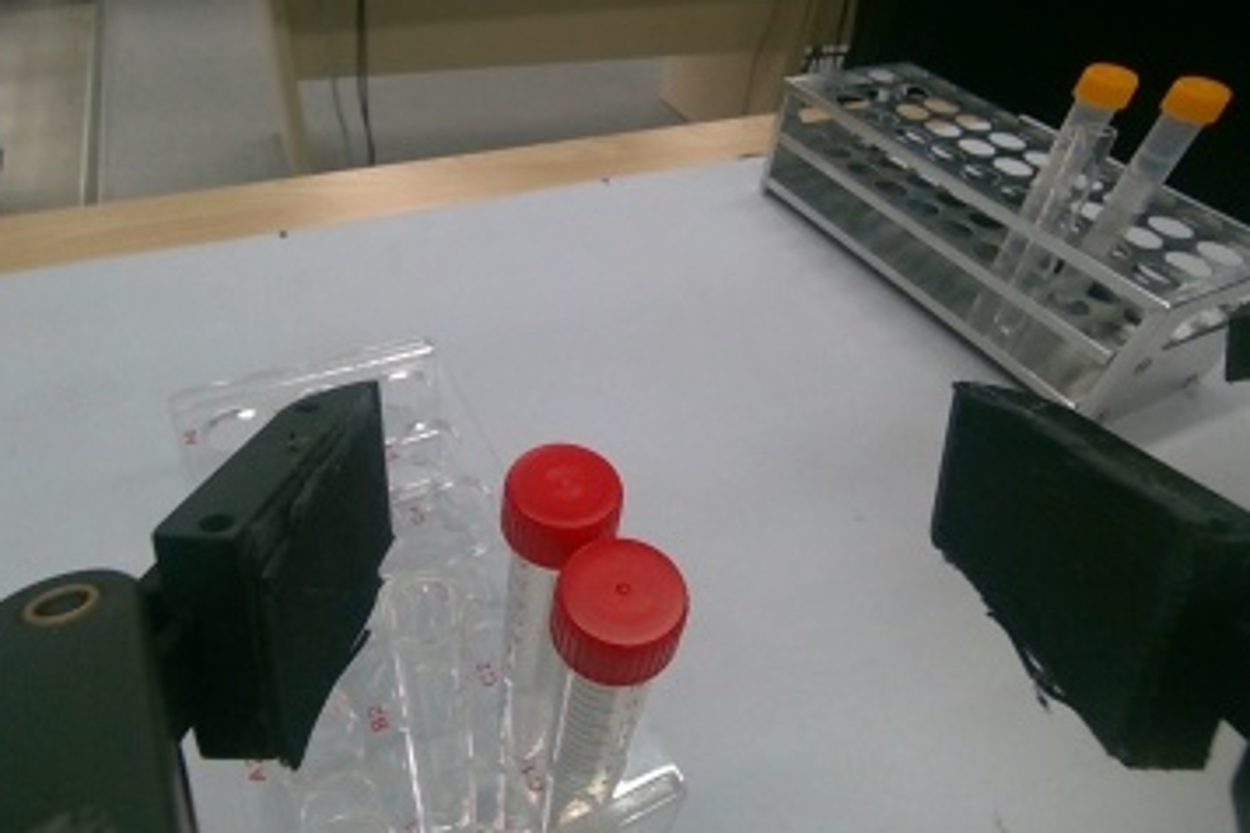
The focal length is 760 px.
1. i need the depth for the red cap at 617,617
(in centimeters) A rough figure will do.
Roughly 11 centimeters.
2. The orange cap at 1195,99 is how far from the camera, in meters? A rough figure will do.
Roughly 0.31 meters.
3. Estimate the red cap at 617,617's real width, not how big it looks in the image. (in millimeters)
Roughly 19 millimeters.
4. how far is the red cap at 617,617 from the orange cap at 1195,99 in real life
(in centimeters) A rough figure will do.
Roughly 35 centimeters.
